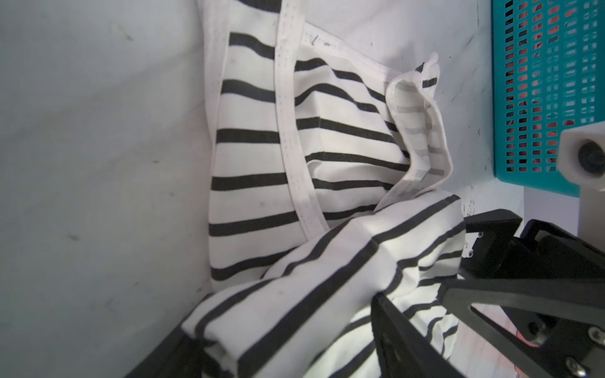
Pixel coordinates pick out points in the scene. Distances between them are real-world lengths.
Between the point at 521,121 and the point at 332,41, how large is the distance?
0.334 meters

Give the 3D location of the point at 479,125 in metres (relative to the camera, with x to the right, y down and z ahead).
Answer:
(0.243, -0.077, 0.284)

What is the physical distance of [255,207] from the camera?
3.88 inches

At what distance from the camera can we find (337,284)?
0.268ft

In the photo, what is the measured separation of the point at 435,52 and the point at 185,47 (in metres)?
0.221

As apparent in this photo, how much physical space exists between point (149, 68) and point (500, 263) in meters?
0.258

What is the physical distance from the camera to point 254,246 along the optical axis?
0.100 meters

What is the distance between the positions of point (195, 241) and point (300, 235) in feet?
0.161

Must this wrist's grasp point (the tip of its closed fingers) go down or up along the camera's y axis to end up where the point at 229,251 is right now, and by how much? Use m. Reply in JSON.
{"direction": "up", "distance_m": 0.023}

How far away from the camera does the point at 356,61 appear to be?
5.31 inches

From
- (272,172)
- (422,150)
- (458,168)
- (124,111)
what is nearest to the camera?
(124,111)

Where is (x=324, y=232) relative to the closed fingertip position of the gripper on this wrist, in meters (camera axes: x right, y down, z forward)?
(0.013, -0.028, 0.012)

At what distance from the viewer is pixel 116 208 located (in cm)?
7.5

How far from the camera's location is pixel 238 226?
3.77 inches

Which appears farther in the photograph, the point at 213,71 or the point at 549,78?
the point at 549,78

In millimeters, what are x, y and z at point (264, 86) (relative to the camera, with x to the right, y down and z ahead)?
(-16, -43, 97)

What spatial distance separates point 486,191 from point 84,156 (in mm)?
417

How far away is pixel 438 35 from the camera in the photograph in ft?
0.682

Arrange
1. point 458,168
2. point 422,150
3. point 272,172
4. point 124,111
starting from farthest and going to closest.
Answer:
point 458,168 → point 422,150 → point 272,172 → point 124,111

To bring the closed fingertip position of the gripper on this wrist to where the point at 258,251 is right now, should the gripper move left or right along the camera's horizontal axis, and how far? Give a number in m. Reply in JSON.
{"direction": "left", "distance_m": 0.019}

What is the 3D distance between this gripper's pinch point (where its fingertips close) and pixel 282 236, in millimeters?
30

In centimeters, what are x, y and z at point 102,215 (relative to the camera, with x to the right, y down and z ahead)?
(-6.8, 0.9, 7.3)

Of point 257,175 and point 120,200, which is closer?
point 120,200

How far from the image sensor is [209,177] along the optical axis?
3.59 inches

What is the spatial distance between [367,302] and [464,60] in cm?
29.6

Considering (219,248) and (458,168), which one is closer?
(219,248)

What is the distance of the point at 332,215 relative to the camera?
12.3 centimetres
